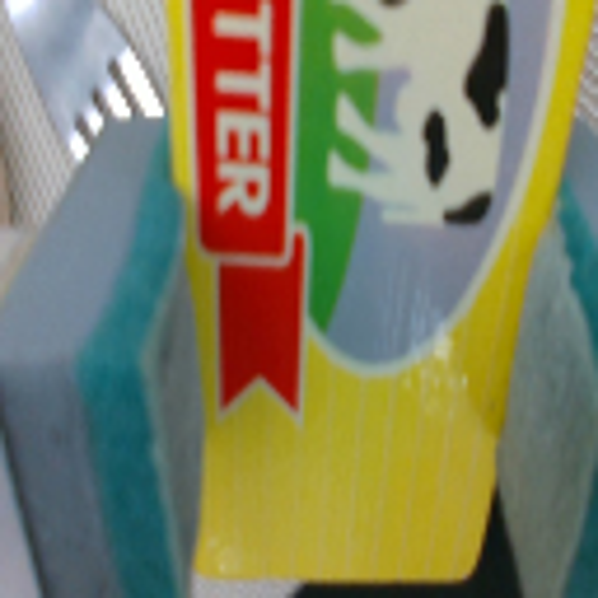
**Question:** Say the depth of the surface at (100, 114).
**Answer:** roughly 5.3 in

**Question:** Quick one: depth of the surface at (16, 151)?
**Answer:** roughly 5.5 in

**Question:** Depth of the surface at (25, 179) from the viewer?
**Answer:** roughly 5.6 in

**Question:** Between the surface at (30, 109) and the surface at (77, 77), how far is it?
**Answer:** roughly 0.5 in

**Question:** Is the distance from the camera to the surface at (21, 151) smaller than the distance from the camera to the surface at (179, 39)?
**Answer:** no

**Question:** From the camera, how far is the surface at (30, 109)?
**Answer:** roughly 5.4 in

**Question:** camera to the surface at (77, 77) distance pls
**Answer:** roughly 5.3 in

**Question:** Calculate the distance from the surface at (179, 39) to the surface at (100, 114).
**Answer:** roughly 3.3 in

